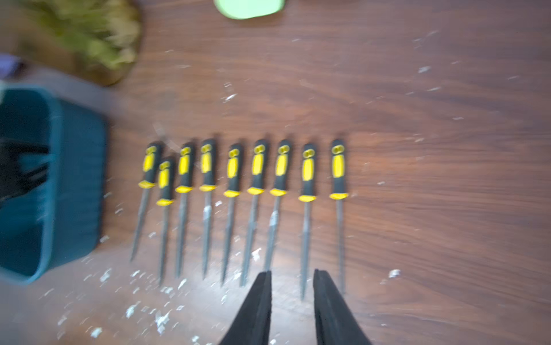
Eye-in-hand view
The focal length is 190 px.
How far forward is the dark teal storage box located at 56,220, measured from the fingertips along where the gripper points?
Options: 0.209 metres | 0.143 metres
0.143 metres

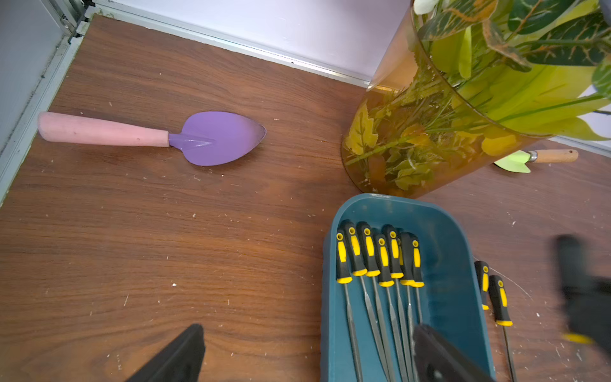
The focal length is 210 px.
How far forward is the purple trowel located at 219,136, measured from the fingertips along where the gripper points?
Options: 0.068 metres | 0.406 metres | 0.123 metres | 0.224 metres
0.224 metres

